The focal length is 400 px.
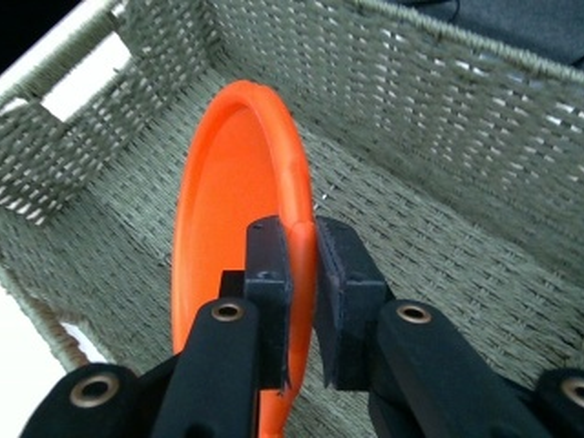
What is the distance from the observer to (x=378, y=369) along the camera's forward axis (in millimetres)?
74

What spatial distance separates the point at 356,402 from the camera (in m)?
0.259

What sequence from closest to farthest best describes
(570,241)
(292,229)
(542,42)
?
(292,229) < (570,241) < (542,42)

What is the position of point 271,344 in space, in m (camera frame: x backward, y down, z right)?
(-0.078, 0.025, -0.004)

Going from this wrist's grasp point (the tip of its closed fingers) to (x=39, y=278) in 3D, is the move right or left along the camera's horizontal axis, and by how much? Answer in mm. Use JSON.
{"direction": "left", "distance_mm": 159}

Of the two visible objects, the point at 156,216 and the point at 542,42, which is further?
the point at 542,42

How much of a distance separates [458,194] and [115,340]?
0.264 metres

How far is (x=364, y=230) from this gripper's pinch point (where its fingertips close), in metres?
0.198

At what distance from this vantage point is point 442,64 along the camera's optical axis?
24.0 cm

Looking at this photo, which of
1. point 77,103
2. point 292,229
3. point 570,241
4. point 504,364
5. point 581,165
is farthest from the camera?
point 77,103

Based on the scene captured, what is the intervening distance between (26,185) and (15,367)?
0.495ft

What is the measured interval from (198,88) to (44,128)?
0.478 ft

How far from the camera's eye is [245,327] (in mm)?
67

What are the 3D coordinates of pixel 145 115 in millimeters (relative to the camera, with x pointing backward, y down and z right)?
(-360, -97, -138)

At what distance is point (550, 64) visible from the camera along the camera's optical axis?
20.5 cm

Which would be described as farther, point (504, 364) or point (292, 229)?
point (504, 364)

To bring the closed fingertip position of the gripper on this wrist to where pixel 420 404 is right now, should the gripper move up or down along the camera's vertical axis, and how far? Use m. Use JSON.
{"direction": "down", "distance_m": 0.017}

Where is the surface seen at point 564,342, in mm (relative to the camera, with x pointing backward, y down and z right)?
(-258, 76, 167)

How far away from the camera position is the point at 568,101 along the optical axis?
0.211 metres

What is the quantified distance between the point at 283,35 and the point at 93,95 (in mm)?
161

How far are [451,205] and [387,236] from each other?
5.2 cm

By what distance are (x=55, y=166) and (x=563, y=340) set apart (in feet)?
1.272

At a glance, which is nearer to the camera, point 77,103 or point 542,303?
point 542,303

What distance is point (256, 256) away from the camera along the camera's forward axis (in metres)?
0.085

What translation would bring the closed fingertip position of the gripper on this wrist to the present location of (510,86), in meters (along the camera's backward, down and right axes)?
(-0.111, -0.080, 0.118)

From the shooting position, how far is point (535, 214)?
0.288 meters

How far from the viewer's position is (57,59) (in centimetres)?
27.0
